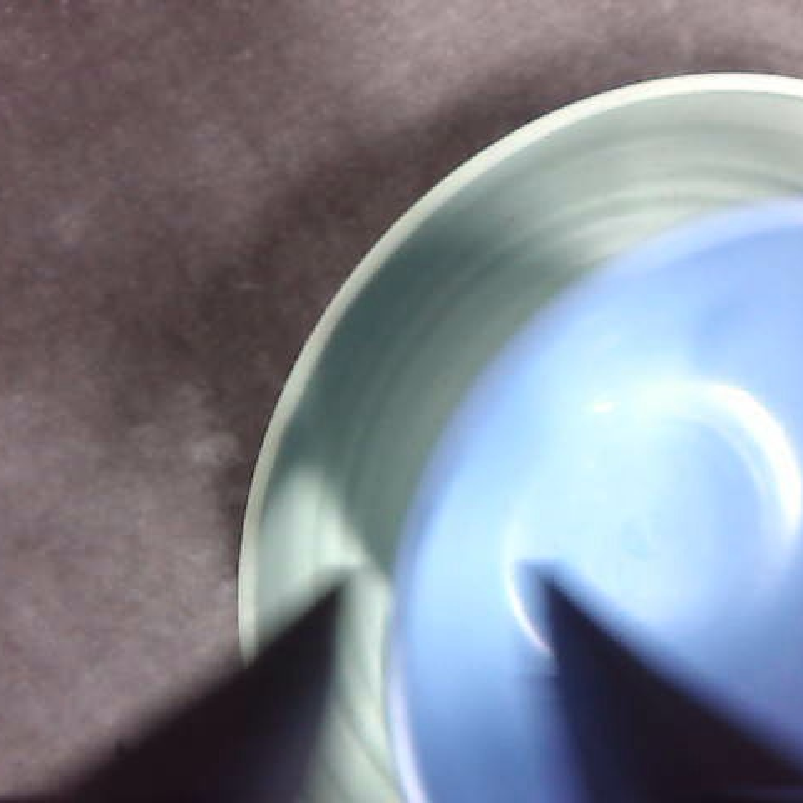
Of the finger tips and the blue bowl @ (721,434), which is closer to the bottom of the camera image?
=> The finger tips are nearer the bottom of the camera image than the blue bowl @ (721,434).
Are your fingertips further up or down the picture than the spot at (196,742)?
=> In the picture, the fingertips appear further up.
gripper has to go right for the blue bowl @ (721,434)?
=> yes
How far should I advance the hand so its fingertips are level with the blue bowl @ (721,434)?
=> 2.1 inches more.
